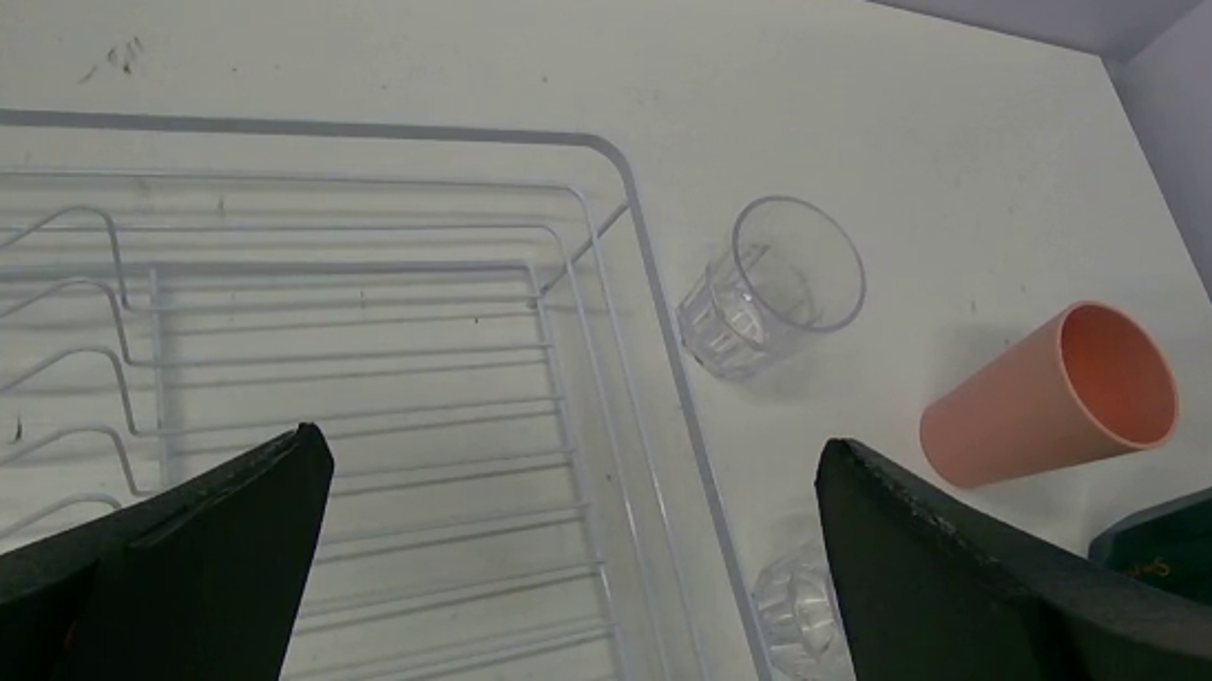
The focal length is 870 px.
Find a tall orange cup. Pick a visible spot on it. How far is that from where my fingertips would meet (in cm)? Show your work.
Where the fingertips would meet: pixel (570, 453), depth ≈ 14.9 cm
Tall orange cup: pixel (1038, 401), depth ≈ 47.2 cm
Forward = object depth - fingertip depth = 47.2 - 14.9 = 32.3 cm
Right of the fingertips ≈ 24.4 cm
Down from the fingertips ≈ 1.0 cm
Total distance = √(forward² + right² + down²) = √(32.3² + 24.4² + 1.0²) = 40.5 cm
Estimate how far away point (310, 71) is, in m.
0.507
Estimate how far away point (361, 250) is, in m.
0.473
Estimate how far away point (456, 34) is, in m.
0.560
